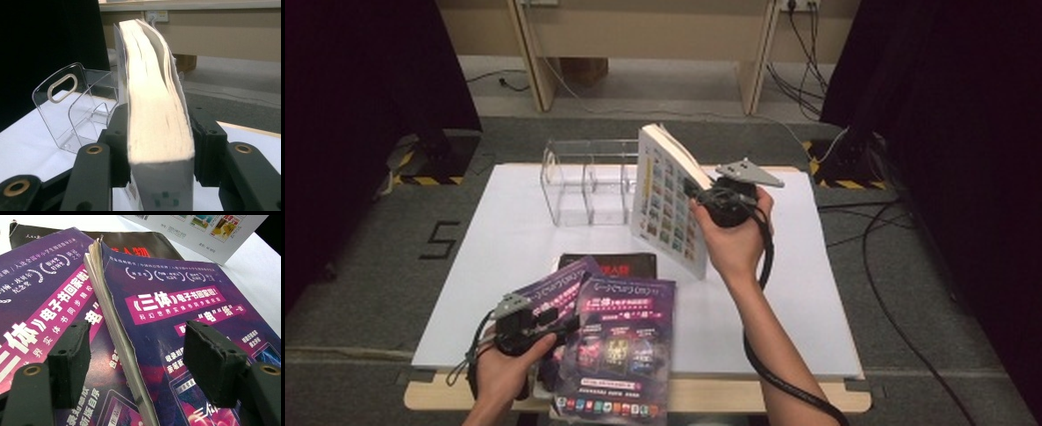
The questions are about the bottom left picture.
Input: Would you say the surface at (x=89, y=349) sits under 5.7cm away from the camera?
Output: No.
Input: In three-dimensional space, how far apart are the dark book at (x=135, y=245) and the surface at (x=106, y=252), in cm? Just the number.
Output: 8.2
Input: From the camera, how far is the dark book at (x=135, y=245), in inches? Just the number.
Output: 9.1
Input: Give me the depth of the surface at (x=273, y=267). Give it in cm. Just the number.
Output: 42.3
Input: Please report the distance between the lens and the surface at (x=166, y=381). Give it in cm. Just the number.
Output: 12.2
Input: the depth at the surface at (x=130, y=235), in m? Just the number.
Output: 0.240
